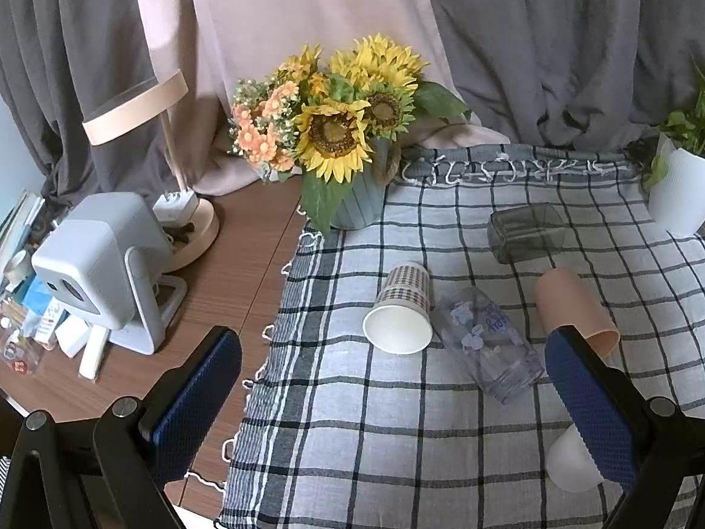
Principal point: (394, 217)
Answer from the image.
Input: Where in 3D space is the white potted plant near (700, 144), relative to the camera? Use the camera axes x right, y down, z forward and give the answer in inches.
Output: (18.4, -4.7, 16.1)
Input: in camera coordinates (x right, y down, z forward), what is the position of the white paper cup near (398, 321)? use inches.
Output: (0.2, 4.0, 14.7)
